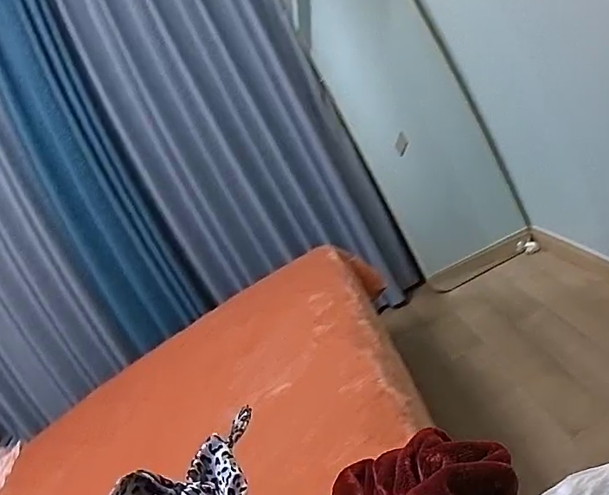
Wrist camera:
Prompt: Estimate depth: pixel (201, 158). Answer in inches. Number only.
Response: 83.4

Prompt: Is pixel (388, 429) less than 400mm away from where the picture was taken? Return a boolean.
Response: False

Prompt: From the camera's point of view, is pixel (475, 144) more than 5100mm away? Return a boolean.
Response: False

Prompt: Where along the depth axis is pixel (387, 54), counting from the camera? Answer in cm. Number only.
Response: 211.6

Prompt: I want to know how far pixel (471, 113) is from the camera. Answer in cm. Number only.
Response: 213.6

